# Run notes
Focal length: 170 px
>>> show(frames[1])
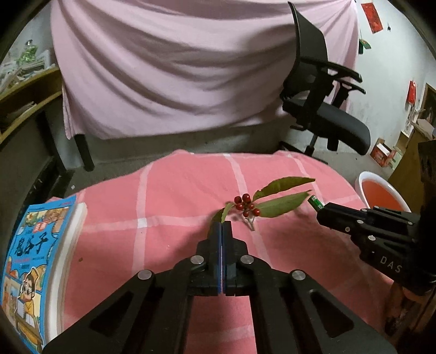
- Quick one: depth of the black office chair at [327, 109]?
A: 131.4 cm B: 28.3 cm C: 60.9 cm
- C
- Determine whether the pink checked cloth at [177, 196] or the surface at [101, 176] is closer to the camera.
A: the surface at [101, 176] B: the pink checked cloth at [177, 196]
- B
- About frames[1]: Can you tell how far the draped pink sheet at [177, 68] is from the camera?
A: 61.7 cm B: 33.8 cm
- A
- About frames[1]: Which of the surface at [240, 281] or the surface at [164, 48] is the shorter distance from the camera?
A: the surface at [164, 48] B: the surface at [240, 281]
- B
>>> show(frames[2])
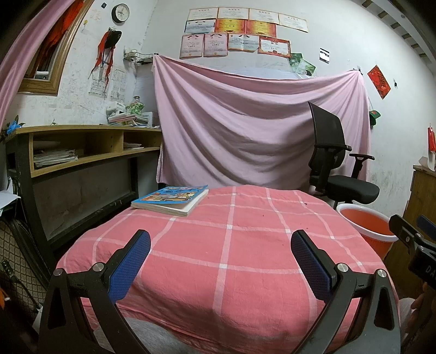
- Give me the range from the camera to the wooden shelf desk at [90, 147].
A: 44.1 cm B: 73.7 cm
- B
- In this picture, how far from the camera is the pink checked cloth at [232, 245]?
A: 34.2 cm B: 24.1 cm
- B
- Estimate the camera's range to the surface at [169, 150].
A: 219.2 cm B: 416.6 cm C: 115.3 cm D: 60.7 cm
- C
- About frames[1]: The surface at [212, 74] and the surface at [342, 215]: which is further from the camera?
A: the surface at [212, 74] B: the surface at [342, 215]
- A
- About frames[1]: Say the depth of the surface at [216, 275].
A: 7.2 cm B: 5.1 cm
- A
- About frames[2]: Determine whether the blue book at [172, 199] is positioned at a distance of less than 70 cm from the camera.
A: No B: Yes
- B
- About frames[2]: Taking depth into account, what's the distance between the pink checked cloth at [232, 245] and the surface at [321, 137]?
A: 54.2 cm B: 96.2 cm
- B
